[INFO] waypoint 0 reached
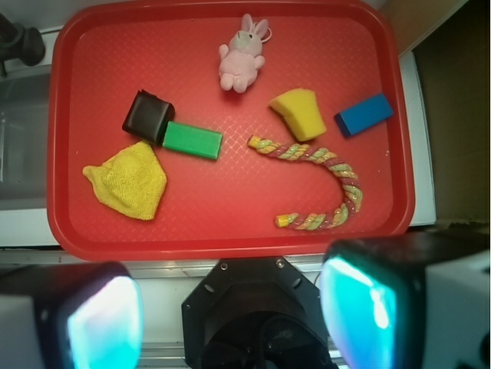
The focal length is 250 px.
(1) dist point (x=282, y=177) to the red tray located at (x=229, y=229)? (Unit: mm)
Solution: ~82 mm
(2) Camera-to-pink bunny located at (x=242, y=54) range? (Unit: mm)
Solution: Estimated at 261 mm.
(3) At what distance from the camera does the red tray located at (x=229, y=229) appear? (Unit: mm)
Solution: 277 mm, roughly.
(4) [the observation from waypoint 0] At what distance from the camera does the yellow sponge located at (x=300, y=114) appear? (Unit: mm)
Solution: Maybe 259 mm.
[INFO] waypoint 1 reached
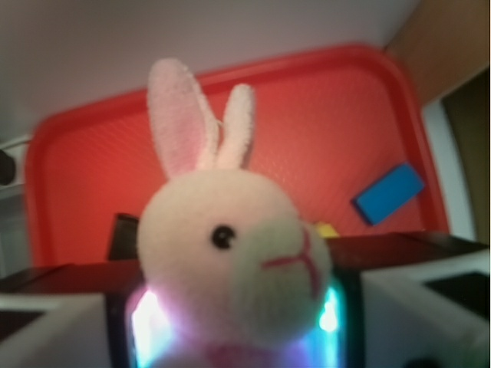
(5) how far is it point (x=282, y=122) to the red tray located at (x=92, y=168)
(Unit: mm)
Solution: Best guess: 198 mm.
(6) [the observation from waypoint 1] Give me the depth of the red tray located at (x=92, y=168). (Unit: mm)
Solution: Maybe 256 mm.
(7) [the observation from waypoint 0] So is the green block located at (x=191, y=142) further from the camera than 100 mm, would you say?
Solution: yes
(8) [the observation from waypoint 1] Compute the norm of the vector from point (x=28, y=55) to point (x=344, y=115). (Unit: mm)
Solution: I get 292 mm.
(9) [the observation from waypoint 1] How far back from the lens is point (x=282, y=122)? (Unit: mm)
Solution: Somewhere near 248 mm.
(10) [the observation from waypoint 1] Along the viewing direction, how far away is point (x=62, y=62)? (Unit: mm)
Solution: 213 mm, roughly.
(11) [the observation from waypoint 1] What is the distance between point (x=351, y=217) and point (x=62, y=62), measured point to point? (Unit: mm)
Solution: Looks like 299 mm.
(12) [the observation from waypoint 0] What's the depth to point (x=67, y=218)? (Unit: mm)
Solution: Its depth is about 268 mm.
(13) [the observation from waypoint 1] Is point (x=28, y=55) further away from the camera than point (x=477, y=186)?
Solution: no
